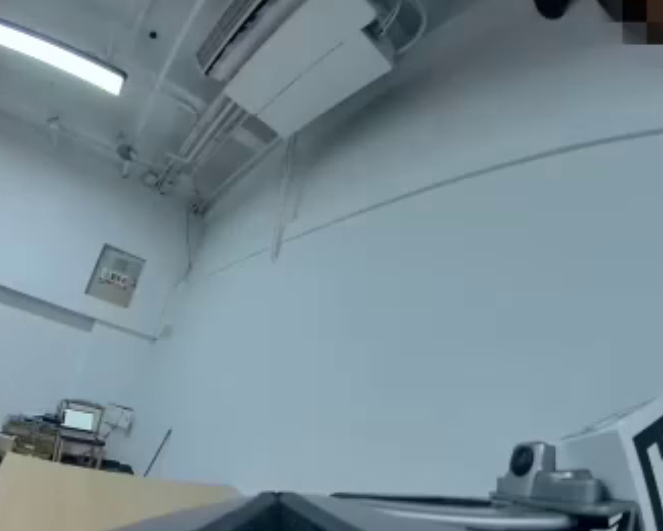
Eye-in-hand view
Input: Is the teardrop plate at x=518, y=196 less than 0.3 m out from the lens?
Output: I can't tell, because I don't see any teardrop plate.
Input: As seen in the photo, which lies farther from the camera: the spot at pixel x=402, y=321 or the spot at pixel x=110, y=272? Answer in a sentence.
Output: The spot at pixel x=110, y=272 is further away.
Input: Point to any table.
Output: x=59, y=515
